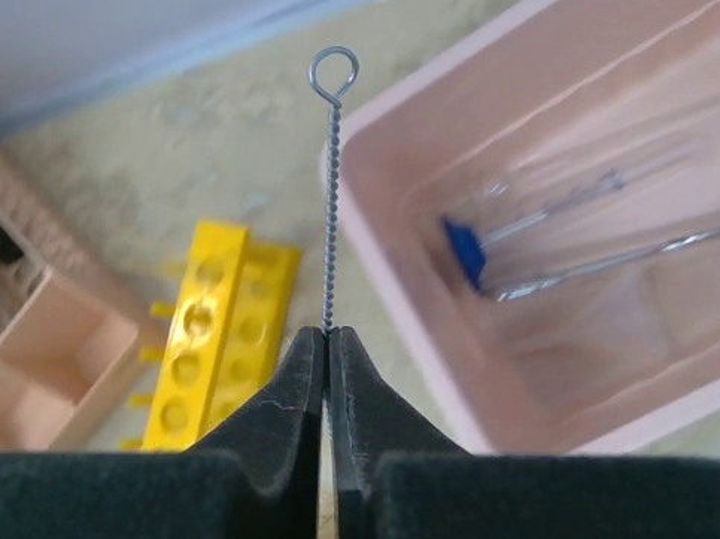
Camera-to-pixel [534, 416] range (cm)? Just the number. Answer: 42.2
Pixel [142, 148] nearer to the lens than pixel [622, 3]? Answer: no
Which is more close to camera, pixel [3, 39] or pixel [552, 286]? Answer: pixel [552, 286]
